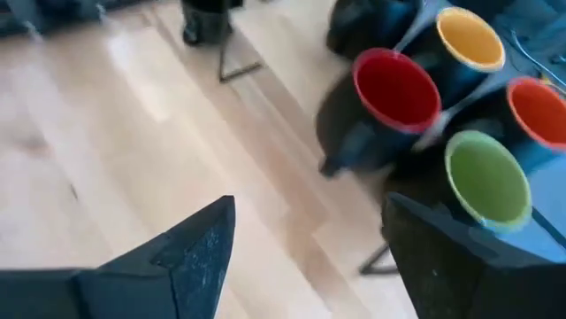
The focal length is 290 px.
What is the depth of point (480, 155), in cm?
26.5
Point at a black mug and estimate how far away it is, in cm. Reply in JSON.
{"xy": [370, 22], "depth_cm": 33.6}
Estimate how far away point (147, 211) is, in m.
0.399
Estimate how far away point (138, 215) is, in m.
0.393
